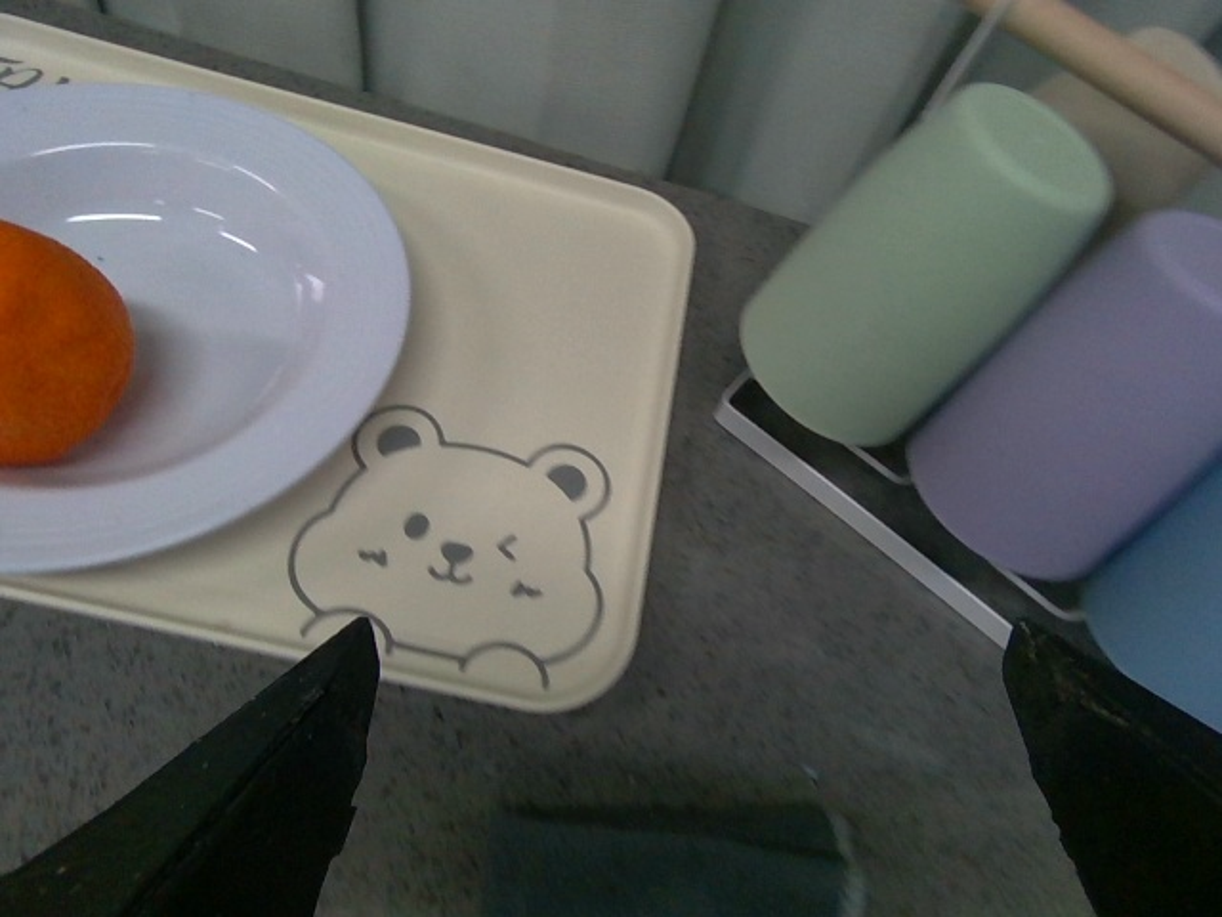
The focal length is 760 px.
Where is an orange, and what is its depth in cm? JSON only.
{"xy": [65, 323], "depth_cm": 23.8}
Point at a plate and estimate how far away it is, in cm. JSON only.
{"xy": [252, 253], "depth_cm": 34.2}
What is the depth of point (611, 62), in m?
0.375
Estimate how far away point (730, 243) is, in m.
0.419
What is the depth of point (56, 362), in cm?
23.6
